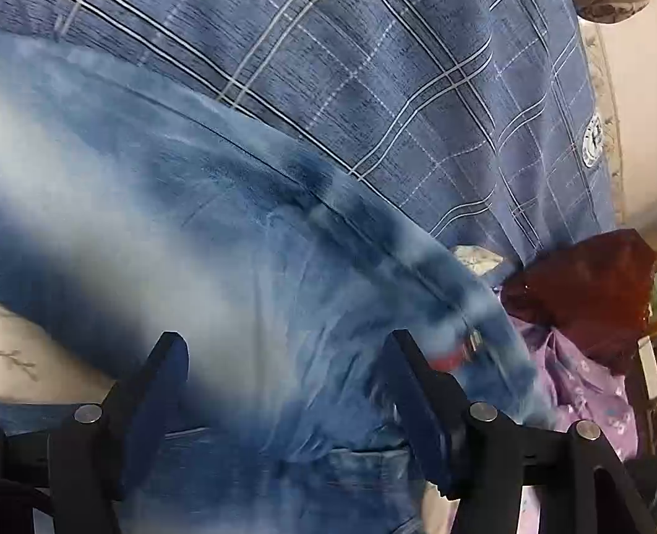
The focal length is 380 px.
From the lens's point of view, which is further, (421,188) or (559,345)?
(559,345)

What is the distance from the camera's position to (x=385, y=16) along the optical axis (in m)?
0.298

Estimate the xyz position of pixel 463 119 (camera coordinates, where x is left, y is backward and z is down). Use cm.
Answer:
(-15.5, -38.7, -16.1)

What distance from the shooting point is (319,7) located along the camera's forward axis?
277 millimetres

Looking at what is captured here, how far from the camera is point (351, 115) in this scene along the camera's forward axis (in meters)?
0.354

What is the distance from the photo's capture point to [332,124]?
35.2 centimetres

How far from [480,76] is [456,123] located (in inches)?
2.43

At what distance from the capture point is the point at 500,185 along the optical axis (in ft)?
1.534

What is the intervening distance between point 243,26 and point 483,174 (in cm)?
33.1

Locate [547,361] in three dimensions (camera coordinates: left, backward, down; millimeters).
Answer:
(-362, -541, 159)

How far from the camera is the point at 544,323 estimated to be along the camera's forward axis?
0.580 metres

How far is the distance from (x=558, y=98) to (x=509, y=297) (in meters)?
0.342

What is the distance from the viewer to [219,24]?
25.7 cm

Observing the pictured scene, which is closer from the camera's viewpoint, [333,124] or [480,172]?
[333,124]

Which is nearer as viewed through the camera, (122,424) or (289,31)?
(122,424)

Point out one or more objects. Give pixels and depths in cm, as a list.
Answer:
- dark red bag [583,286]: 53.4 cm
- blue plaid bedcover [279,20]: 27.4 cm

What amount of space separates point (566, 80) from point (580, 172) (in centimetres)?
18.0

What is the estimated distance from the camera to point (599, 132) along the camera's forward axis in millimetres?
490
